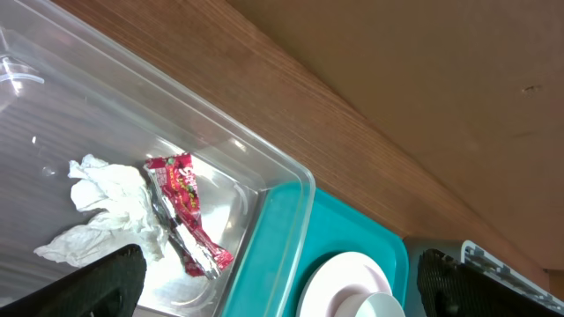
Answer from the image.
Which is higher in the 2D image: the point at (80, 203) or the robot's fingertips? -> the point at (80, 203)
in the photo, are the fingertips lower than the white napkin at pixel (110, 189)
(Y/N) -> Y
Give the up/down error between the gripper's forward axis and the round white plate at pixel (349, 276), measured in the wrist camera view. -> down by 27.0 cm
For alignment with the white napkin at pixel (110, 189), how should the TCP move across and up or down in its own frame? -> left by 16.2 cm and down by 7.2 cm
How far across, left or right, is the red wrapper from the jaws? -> left by 11.3 cm
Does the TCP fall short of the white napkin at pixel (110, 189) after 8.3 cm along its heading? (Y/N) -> Y
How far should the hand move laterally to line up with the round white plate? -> right by 9.9 cm
